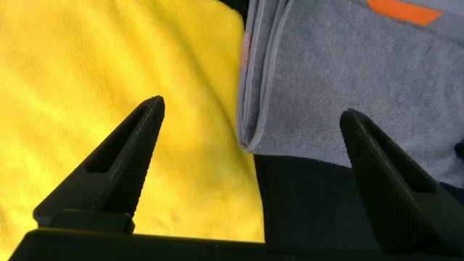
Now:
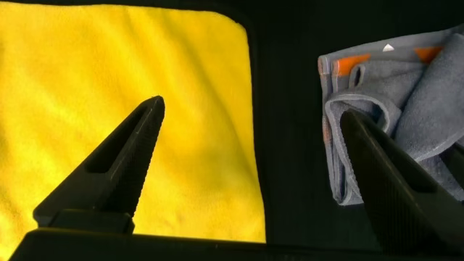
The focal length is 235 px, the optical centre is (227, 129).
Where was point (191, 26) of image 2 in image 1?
[183, 13]
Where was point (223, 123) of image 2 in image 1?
[219, 118]
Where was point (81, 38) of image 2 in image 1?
[63, 27]
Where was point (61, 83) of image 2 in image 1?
[44, 75]
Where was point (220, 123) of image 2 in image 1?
[216, 118]
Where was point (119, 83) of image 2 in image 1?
[106, 75]
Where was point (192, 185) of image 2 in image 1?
[186, 184]
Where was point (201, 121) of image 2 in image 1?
[195, 116]
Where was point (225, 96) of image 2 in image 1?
[220, 88]
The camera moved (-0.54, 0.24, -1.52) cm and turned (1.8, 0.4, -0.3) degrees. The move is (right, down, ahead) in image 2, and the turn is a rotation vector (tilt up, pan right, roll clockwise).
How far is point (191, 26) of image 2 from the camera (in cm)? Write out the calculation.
Match in image 1: (183, 13)
Lens distortion: small
Corrected for the turn = (183, 13) rotated by (-1.8, -0.4, 0.3) degrees = (183, 22)
Shift in x = 183 - 191 = -8 px, too small to triangulate
Depth ≈ 22.7 cm
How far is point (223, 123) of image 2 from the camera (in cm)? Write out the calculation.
Match in image 1: (219, 118)
Lens distortion: small
Corrected for the turn = (219, 118) rotated by (-1.8, -0.4, 0.3) degrees = (217, 125)
Shift in x = 217 - 223 = -6 px, too small to triangulate
Depth ≈ 24.2 cm
